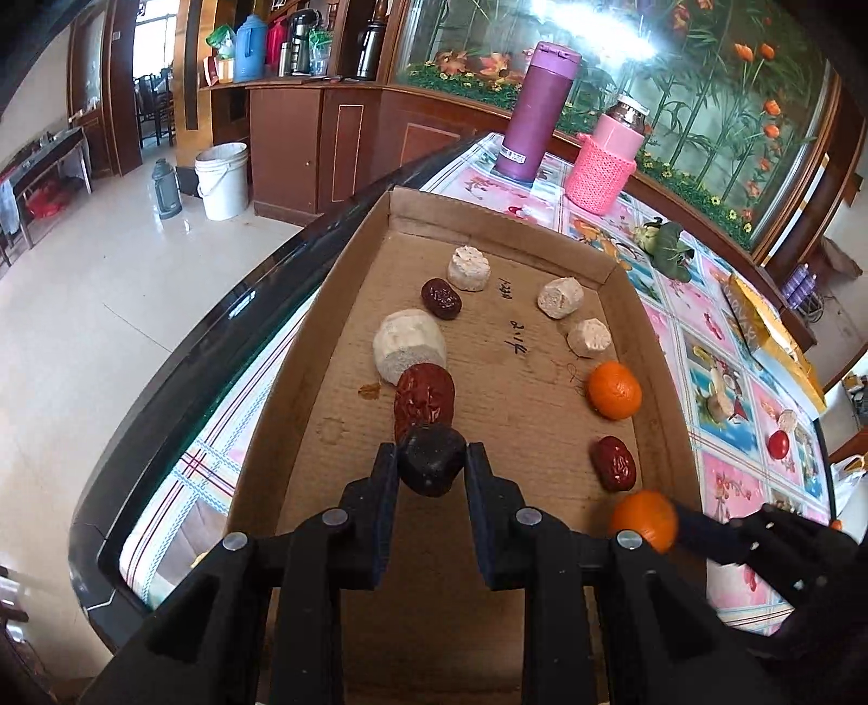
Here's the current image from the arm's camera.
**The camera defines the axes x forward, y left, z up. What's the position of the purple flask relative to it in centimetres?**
(35.9, -13.9, 31.1)

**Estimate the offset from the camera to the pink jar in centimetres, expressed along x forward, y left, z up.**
(33.3, -23.6, 27.5)

